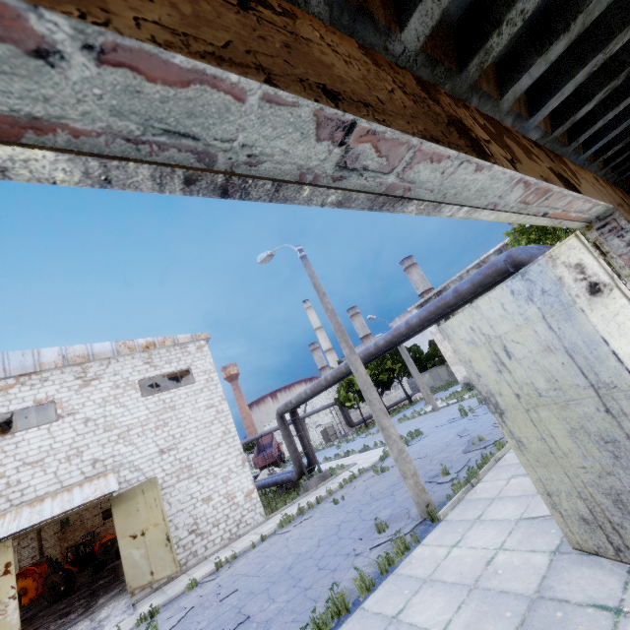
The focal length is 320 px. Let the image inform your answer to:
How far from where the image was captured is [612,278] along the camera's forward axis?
328cm

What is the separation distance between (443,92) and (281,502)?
20600 millimetres

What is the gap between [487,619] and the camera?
173 inches

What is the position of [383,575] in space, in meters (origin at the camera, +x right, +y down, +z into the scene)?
(1.44, 5.47, 6.62)

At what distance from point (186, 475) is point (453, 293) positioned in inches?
613

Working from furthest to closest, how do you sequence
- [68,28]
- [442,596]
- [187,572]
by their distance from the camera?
[187,572] > [442,596] > [68,28]

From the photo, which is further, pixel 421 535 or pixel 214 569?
pixel 214 569

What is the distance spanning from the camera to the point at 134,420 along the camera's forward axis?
16359 millimetres

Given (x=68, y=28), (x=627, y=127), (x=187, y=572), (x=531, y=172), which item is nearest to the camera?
(x=68, y=28)

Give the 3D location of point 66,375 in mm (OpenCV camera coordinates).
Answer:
(-12533, 3052, 15883)

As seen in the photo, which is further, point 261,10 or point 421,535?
point 421,535

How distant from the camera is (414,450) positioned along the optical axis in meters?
16.9

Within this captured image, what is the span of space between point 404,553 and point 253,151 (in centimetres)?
873

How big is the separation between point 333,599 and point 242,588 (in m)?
5.07

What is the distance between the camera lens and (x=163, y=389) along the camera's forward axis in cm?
2636

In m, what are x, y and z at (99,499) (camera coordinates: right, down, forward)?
(-9.72, 8.34, 14.23)

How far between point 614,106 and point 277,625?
386 inches

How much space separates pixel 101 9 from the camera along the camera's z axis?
54cm

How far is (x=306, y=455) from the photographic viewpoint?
20.4 m

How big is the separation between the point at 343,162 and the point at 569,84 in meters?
2.27

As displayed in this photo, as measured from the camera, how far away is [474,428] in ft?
50.8

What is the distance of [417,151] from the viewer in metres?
1.13

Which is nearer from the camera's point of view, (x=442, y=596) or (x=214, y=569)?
(x=442, y=596)
